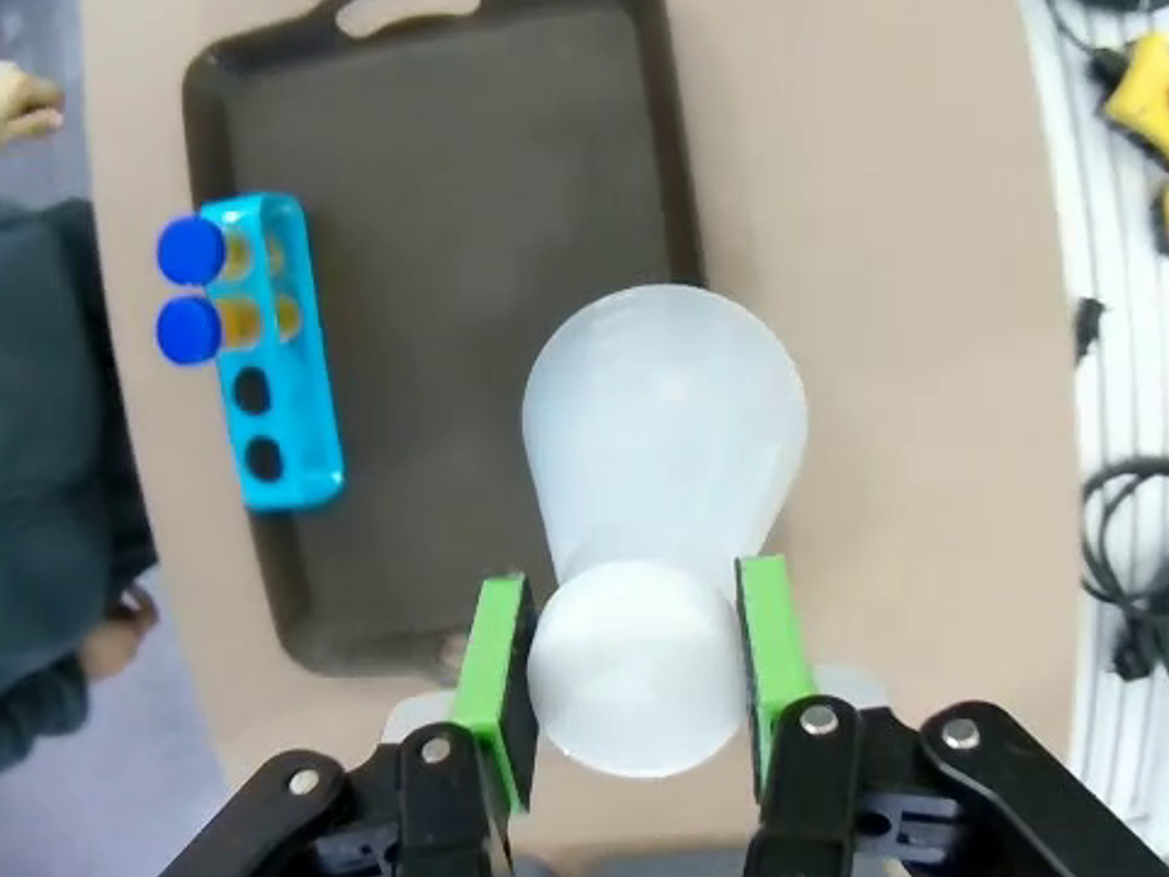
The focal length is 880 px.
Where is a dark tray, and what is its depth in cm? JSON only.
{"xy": [484, 161], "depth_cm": 48.8}
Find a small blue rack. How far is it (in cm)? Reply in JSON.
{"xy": [278, 402], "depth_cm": 46.6}
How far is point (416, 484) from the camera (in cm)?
52.0
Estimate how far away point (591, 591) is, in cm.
13.7
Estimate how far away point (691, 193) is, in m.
0.449
